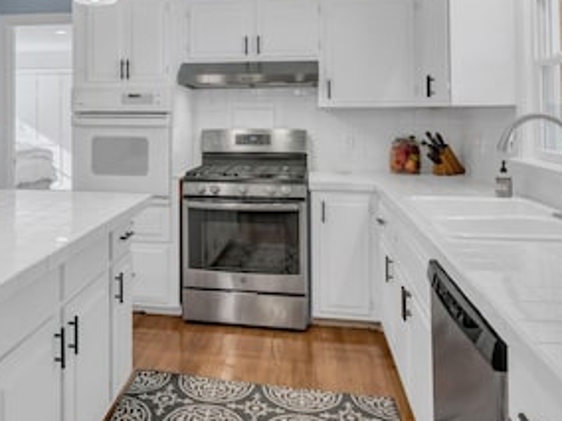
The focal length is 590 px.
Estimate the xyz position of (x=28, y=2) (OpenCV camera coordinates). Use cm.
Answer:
(-197, -163, 422)

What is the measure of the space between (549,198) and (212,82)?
2.02 m

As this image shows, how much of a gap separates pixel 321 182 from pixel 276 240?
45cm

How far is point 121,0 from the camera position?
144 inches

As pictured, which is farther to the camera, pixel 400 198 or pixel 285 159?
pixel 285 159

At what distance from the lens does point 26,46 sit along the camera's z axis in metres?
8.08

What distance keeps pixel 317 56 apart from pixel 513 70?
1224mm

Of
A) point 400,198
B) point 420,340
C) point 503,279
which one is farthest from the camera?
point 400,198

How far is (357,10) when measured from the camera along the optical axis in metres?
3.88

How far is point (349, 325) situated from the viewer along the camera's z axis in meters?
3.98

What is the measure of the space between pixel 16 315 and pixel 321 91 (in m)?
2.80

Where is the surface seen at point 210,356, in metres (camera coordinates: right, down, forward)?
(-0.41, 0.79, 3.36)

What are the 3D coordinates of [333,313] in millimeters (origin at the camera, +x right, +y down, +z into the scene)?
(289, 615, 3887)

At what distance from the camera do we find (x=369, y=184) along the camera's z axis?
3.65 meters

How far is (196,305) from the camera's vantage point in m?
3.83

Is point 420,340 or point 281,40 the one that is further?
point 281,40

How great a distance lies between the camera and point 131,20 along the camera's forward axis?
3675 millimetres

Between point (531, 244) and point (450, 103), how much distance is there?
1379 millimetres

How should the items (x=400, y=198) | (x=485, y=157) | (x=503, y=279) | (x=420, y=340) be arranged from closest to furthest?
(x=503, y=279) < (x=420, y=340) < (x=400, y=198) < (x=485, y=157)

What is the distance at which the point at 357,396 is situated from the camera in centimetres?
302

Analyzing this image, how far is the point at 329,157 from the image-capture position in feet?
14.0

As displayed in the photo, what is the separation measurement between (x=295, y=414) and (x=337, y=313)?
1152 millimetres

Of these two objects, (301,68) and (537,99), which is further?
(301,68)
